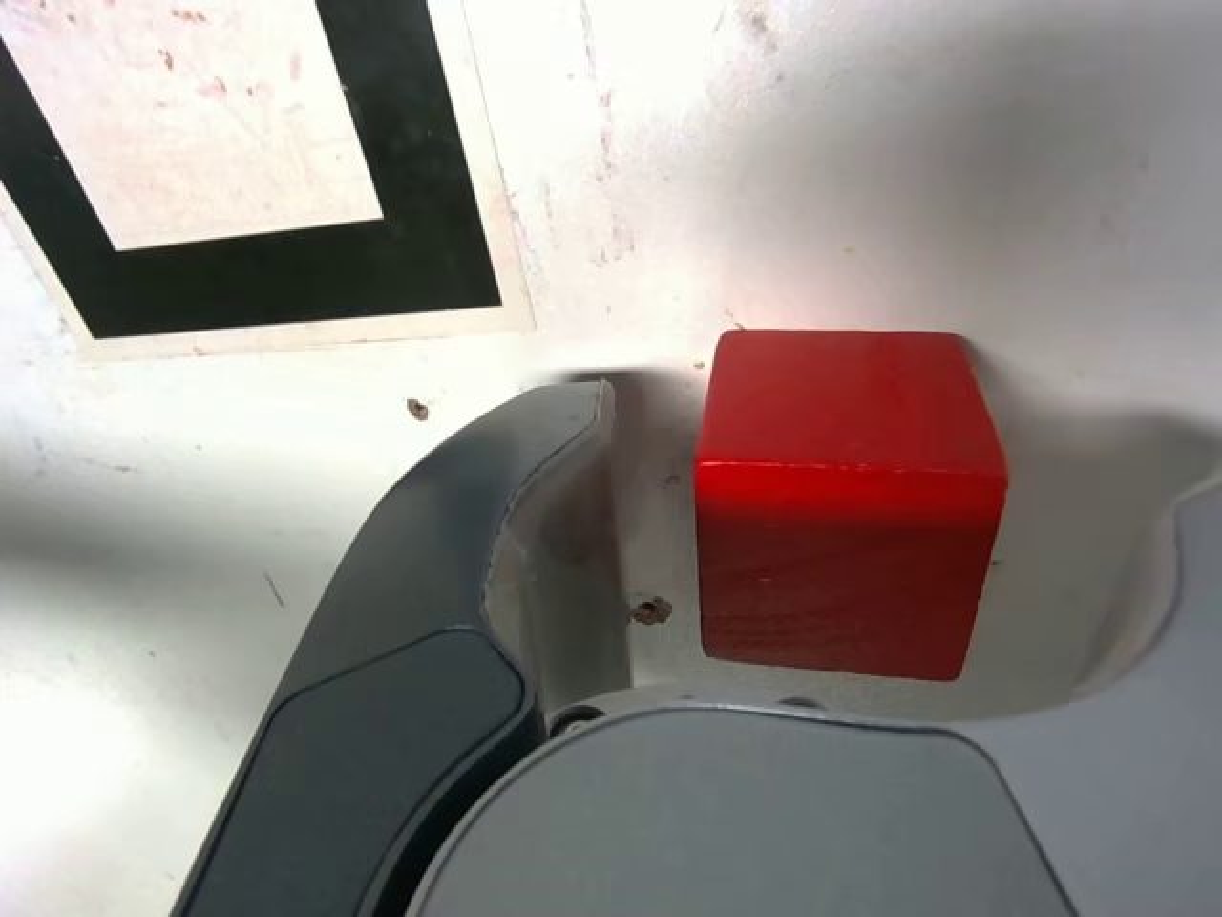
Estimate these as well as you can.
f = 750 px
(1) how wide is the red cube, more than 2in?
A. Yes
B. No
Solution: B
(2) What's the camera depth reading for the red cube?
A. 3in
B. 4in
Solution: B
(3) How long is the red cube in actual size?
A. 10in
B. 2in
C. 6in
D. 4in
Solution: B
